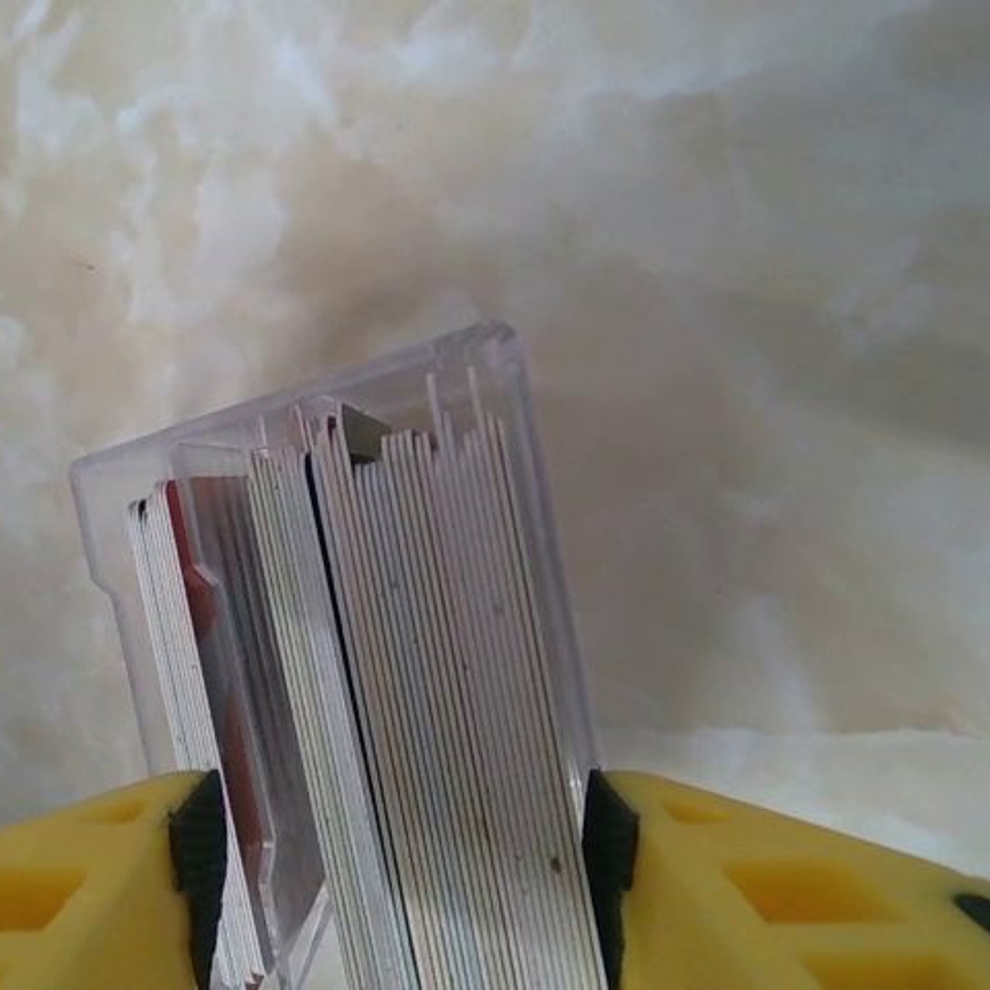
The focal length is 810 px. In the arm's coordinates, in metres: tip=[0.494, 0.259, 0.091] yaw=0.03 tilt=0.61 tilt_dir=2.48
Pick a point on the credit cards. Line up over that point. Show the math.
Credit cards: at (442, 661)
Going straight down, the gripper lands at: (445, 777)
Gap right in the picture ≈ -0.001 m
Gap up in the picture ≈ 0.015 m
Picture right, in the arm's axes = (cos(yaw), sin(yaw)) = (cos(0.03), sin(0.03)) = (1.000, 0.030)
Picture up, in the arm's axes = (-sin(yaw), cos(yaw)) = (-0.030, 1.000)
Move = gap right × picture right + gap up × picture up = -0.001 × (1.000, 0.030) + 0.015 × (-0.030, 1.000) = (-0.001, 0.015) m
New position = tip + move = (0.494, 0.259) + (-0.001, 0.015) = (0.493, 0.274) m
Distance to move = √((-0.001)² + 0.015²) = 0.015 m
Lined up before the move (within 0.02 m)? 0.015 < 0.02, so yes
